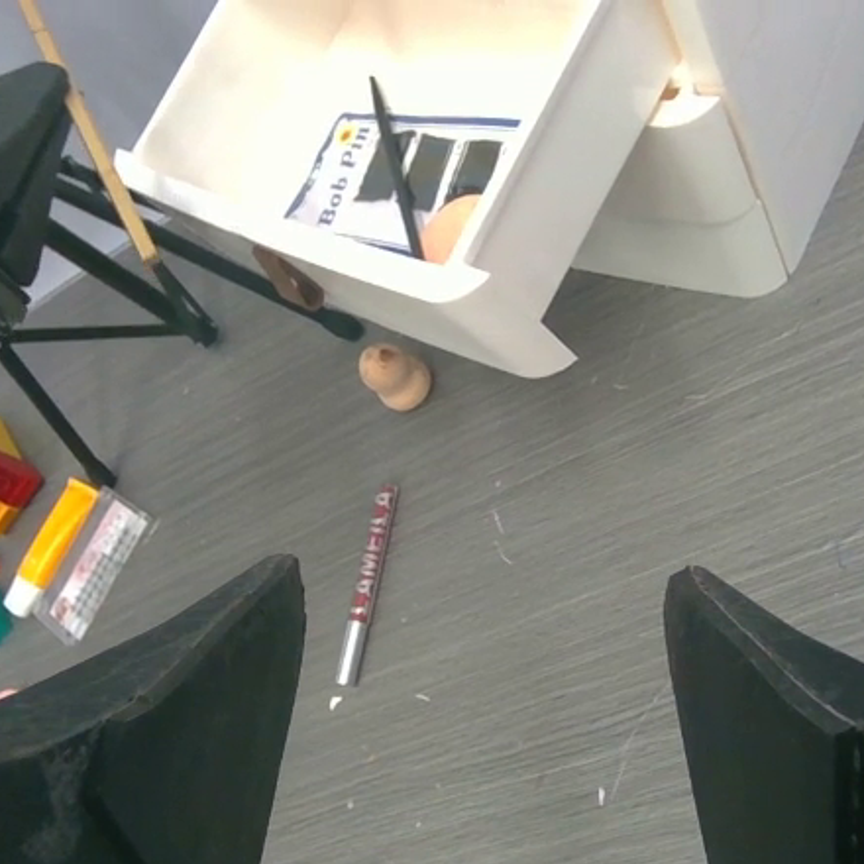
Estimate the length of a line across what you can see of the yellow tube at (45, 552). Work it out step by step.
Real size ≈ 12.0 cm
Edges: (11, 611), (87, 483)
Size in pixels = √((87 − 11)² + (611 − 483)²) = 149 px
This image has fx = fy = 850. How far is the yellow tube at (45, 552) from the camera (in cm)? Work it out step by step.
Distance from the camera = focal length × real size / size in pixels = 850 × 12.0 / 149 = 68.5 cm
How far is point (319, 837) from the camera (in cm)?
50.5
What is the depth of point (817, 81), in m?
0.429
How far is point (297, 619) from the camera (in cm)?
14.5
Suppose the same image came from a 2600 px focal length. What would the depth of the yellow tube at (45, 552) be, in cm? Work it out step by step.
Distance from the camera = focal length × real size / size in pixels = 2600 × 12.0 / 149 = 209.4 cm
